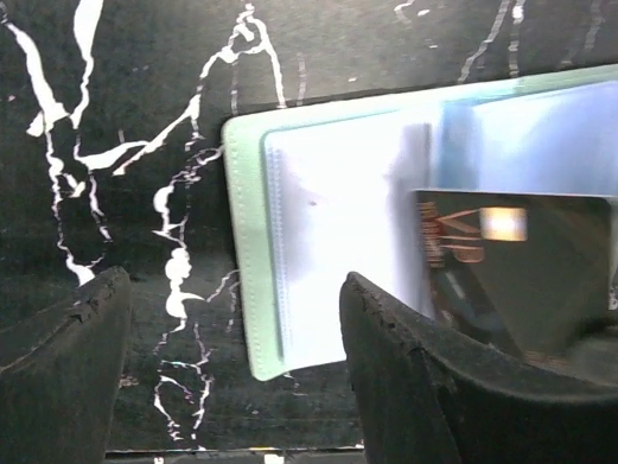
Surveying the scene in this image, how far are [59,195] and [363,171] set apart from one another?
99mm

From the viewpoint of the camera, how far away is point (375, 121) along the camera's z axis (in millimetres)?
169

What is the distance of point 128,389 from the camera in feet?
0.644

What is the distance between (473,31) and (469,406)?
0.139 metres

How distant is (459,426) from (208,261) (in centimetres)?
12.3

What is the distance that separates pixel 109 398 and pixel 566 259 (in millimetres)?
130

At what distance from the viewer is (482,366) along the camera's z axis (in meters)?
0.084

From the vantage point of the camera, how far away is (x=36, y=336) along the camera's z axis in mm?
89

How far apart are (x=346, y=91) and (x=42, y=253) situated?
0.115m

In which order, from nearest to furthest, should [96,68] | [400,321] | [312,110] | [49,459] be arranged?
1. [49,459]
2. [400,321]
3. [96,68]
4. [312,110]

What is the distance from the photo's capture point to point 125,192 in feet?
0.532

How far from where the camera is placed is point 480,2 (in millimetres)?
169

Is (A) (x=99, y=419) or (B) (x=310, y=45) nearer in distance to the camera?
(A) (x=99, y=419)

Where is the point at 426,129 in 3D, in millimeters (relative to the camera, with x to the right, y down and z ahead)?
(38, -34, 174)

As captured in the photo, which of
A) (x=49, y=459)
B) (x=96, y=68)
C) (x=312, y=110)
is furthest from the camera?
(x=312, y=110)

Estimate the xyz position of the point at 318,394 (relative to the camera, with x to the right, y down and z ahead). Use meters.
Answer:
(0.003, 0.070, 0.224)

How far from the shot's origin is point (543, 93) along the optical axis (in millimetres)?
180

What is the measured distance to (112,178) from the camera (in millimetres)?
159

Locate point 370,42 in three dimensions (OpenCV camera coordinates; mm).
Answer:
(19, -60, 165)

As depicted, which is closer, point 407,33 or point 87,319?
point 87,319

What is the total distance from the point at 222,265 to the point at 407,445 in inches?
4.14

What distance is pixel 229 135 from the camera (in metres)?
0.162

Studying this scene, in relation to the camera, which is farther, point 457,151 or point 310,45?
point 457,151
